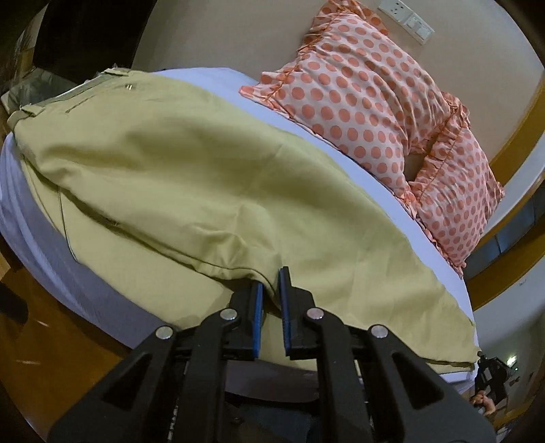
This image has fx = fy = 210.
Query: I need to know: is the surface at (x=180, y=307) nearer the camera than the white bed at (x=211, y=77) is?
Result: Yes.
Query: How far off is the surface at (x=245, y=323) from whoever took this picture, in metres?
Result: Approx. 0.077 m.
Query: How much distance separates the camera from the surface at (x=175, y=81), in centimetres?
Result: Approx. 20.3 cm.
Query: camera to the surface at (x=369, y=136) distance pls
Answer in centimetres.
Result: Approx. 39.8 cm.
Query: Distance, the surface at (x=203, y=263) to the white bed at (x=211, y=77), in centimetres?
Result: Approx. 40.4 cm.
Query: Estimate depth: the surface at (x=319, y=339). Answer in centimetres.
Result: Approx. 6.7 cm.
